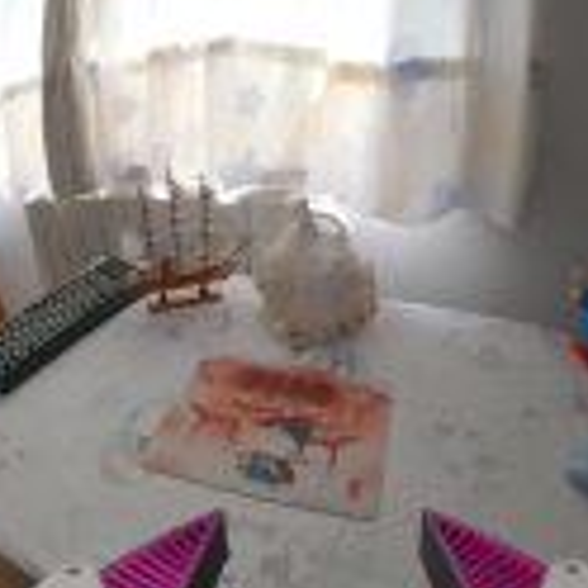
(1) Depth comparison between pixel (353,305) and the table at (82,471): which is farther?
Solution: pixel (353,305)
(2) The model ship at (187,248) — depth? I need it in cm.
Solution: about 64.7cm
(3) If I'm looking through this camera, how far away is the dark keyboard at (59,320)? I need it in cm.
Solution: about 58.0cm
